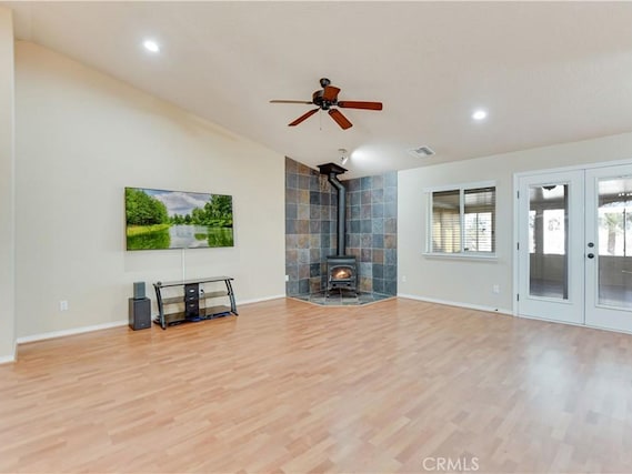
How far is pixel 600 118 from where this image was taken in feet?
12.2

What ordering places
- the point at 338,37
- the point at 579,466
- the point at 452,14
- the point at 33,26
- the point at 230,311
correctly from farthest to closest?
1. the point at 230,311
2. the point at 33,26
3. the point at 338,37
4. the point at 452,14
5. the point at 579,466

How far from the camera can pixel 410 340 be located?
12.7 ft

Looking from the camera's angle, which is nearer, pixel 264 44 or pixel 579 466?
pixel 579 466

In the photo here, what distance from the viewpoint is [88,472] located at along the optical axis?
1.80m

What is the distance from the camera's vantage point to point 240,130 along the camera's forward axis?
5.61 m

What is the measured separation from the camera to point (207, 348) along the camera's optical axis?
147 inches

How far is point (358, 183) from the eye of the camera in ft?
23.7

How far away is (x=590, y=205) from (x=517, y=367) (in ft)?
8.83

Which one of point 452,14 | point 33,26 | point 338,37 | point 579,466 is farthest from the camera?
point 33,26

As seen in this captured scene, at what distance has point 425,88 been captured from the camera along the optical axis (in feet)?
11.9

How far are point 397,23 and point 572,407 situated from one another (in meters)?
3.31

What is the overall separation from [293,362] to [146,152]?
366 centimetres

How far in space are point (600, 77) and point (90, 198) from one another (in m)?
5.90

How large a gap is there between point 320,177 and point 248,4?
4397 mm

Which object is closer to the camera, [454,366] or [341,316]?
[454,366]

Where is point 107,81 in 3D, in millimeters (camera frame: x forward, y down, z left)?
(4514, -2076, 2779)

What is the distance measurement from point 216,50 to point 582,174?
486 centimetres

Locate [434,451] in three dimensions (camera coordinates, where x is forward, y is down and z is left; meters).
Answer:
(1.90, 1.26, -0.70)

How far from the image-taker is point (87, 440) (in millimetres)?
2090

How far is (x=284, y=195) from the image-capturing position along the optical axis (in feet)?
21.4

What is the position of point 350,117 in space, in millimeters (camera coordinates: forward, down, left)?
(4512, -1649, -480)

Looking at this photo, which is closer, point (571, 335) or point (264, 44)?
point (264, 44)
